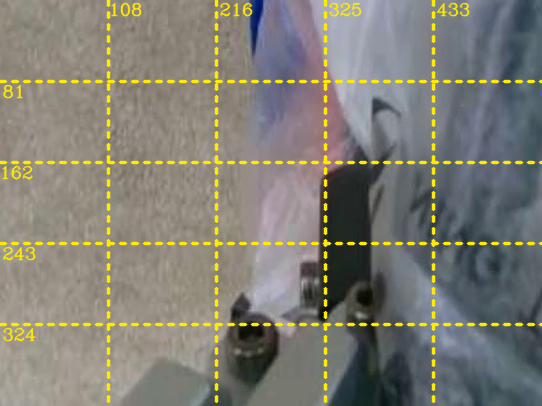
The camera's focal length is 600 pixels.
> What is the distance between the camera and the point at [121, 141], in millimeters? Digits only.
401
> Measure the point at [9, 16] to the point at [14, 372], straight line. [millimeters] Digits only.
170
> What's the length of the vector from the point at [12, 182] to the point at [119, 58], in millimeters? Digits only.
88
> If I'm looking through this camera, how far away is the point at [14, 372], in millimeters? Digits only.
409
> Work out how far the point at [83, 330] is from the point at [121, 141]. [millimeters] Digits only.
96
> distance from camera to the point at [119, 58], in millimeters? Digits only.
395
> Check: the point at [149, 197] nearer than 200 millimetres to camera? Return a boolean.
False
